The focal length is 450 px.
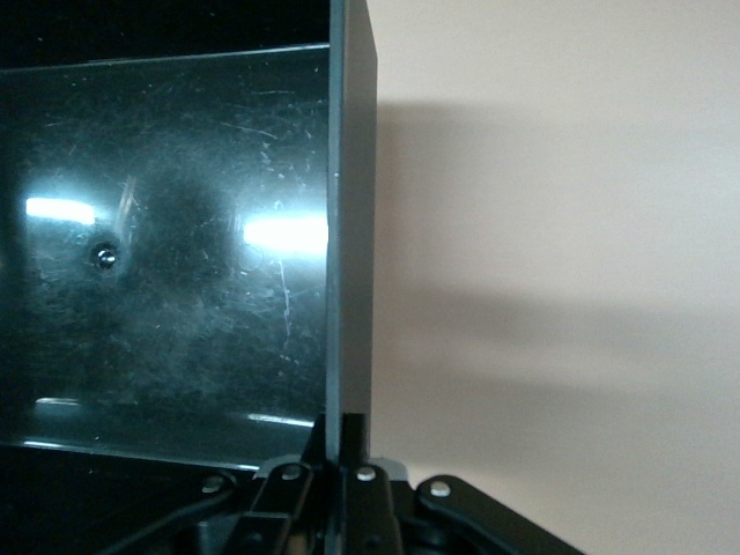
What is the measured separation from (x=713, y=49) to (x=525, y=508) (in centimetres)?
33.7

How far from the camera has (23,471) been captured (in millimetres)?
228

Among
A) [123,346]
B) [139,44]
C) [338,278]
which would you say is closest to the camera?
[338,278]

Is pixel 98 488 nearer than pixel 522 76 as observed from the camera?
Yes

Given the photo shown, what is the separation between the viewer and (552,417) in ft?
1.056

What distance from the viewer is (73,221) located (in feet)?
0.786

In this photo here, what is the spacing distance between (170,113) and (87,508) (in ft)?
0.646

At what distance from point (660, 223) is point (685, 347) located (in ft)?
0.287

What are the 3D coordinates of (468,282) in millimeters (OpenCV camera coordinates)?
(68, 2, 317)

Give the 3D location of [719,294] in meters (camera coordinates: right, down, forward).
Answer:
(0.234, 0.010, 0.299)

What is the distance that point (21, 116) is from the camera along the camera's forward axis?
237 millimetres

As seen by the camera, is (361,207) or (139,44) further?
(139,44)

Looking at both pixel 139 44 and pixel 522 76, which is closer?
pixel 139 44

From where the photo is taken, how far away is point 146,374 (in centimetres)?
24.3

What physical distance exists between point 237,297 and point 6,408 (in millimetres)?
155

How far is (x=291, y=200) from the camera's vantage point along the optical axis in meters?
0.224

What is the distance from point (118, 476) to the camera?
226 millimetres

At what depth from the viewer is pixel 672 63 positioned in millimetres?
285

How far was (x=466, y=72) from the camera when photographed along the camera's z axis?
0.299m

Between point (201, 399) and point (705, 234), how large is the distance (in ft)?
1.091

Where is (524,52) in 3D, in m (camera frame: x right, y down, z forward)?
(0.100, -0.150, 0.294)

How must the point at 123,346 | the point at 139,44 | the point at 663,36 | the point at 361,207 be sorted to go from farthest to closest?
the point at 663,36 → the point at 123,346 → the point at 139,44 → the point at 361,207

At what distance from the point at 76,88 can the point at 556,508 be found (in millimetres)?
410
